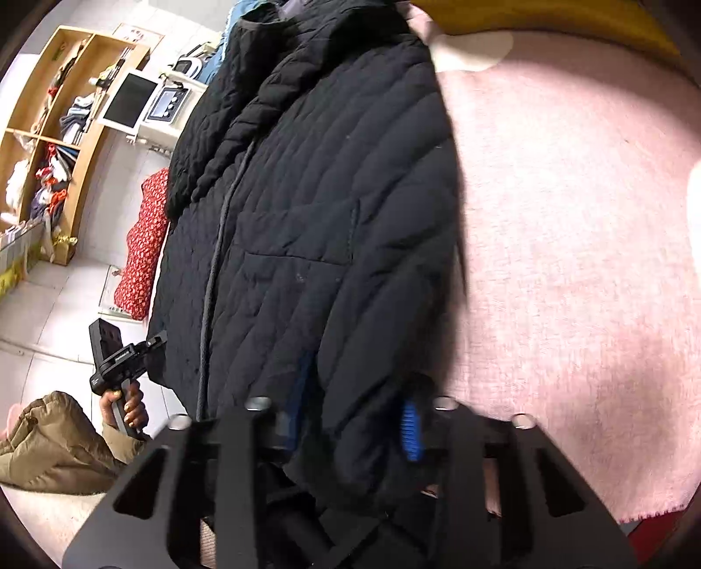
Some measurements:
<question>The surface at (242, 255) is how far from the camera?</question>
<answer>Looks like 7.8 inches.</answer>
<question>What's the distance from my viewpoint to the surface at (552, 125)?</question>
<answer>Somewhere near 3.1 inches.</answer>
<question>Need the farther of the surface at (199, 106) and the surface at (376, 461) from the camera.</question>
<answer>Farther: the surface at (199, 106)</answer>
<question>What is the depth value of the surface at (133, 282)?</question>
<answer>About 26.9 inches.</answer>
<question>What's the range from the camera to the surface at (519, 154)?</question>
<answer>It's roughly 3.5 inches from the lens.</answer>
<question>What's the z-distance of the surface at (374, 369) from the camera?</question>
<answer>Estimated at 3.8 inches.</answer>
